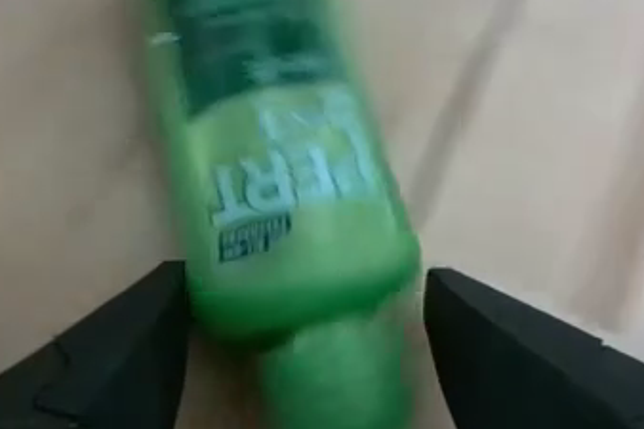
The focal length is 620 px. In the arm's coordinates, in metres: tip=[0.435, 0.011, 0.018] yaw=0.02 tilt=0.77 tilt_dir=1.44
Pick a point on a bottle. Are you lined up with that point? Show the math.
Bottle: pixel (277, 161)
Where the gripper would land if lowered straight down: (310, 289)
Gap right in the image ≈ -0.011 m
Gap up in the image ≈ 0.012 m
Image right, in the arm's axes = (cos(yaw), sin(yaw)) = (cos(0.02), sin(0.02)) = (1.000, 0.020)
Image up, in the arm's axes = (-sin(yaw), cos(yaw)) = (-0.020, 1.000)
Move = gap right × image right + gap up × image up = -0.011 × (1.000, 0.020) + 0.012 × (-0.020, 1.000) = (-0.011, 0.012) m
New position = tip + move = (0.435, 0.011) + (-0.011, 0.012) = (0.424, 0.023) m
Distance to move = √((-0.011)² + 0.012²) = 0.016 m
Lined up (within 0.02 m)? 0.016 < 0.02, so yes
